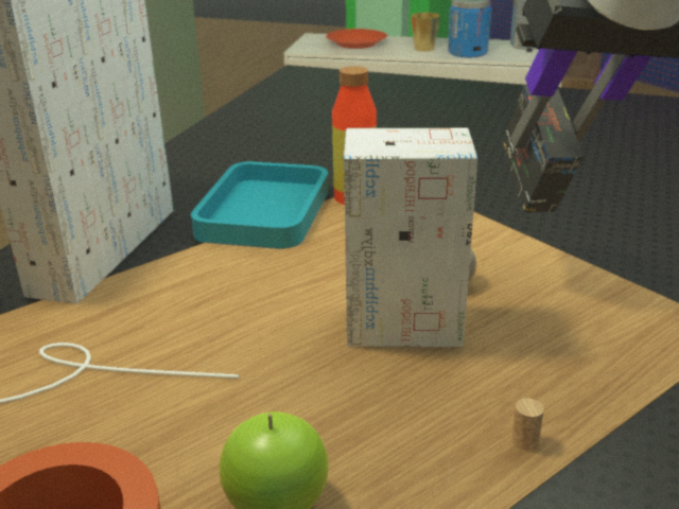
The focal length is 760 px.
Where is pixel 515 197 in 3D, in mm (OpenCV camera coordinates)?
(198, -64, 860)

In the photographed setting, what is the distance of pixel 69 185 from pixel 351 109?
0.298 m

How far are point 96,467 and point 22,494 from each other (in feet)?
0.144

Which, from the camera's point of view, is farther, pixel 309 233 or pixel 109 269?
pixel 309 233

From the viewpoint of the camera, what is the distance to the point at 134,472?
43.4 centimetres

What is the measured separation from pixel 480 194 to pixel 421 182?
1.119ft

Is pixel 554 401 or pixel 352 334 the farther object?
pixel 352 334

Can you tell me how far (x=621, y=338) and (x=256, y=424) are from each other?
326mm

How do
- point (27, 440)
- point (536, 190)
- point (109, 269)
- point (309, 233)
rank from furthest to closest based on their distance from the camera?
1. point (309, 233)
2. point (109, 269)
3. point (536, 190)
4. point (27, 440)

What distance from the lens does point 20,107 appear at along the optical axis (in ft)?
1.947

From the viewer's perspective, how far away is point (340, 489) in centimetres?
48.4

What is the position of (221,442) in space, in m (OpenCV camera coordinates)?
(-0.081, 0.129, 0.522)

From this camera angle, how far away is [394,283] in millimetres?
586

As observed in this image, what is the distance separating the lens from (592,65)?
8.073ft

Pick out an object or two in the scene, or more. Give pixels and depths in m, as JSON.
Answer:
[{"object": "tray", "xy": [261, 205], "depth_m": 0.845}, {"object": "box", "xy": [407, 235], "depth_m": 0.565}]

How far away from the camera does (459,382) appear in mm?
575

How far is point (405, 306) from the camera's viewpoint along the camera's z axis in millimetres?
596

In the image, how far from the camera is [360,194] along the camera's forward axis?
55.0 cm
